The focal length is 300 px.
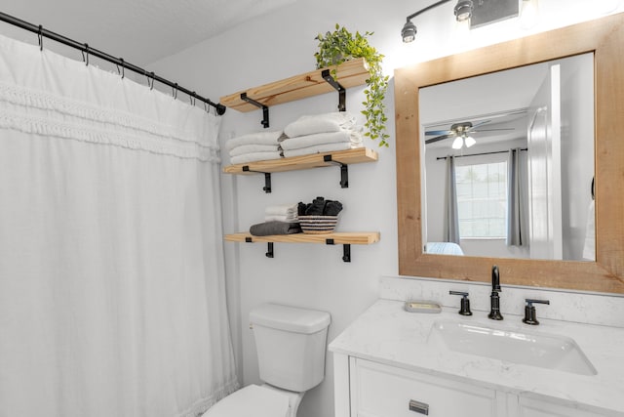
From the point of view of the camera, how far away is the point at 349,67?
1241 millimetres

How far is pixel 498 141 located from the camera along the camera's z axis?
1.16 m

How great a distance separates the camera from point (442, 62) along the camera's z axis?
4.02 ft

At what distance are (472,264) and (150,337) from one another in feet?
4.81

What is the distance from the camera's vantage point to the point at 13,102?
1017mm

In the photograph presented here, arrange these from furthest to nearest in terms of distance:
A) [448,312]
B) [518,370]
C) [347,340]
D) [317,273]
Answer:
[317,273] → [448,312] → [347,340] → [518,370]

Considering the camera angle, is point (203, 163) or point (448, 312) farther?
point (203, 163)

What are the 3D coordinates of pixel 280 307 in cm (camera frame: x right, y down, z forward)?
(-17, 54, 163)

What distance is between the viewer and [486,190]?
1.18m

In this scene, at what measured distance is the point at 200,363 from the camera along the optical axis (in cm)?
162

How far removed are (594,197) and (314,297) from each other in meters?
1.21

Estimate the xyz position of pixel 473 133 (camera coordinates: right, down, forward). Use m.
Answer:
(0.65, -0.30, 1.20)

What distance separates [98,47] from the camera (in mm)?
1909

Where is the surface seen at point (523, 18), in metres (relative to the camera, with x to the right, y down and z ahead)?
(0.77, -0.69, 1.09)

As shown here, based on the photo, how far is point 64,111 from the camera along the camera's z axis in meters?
1.14

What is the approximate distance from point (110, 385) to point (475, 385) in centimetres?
138

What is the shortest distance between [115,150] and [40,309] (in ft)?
2.19

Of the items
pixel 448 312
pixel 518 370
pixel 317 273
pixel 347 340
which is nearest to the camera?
pixel 518 370

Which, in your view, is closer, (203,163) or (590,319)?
(590,319)

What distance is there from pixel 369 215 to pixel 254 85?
1.01 metres

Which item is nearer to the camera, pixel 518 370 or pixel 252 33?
pixel 518 370

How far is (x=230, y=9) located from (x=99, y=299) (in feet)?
5.09

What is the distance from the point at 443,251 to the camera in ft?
4.12
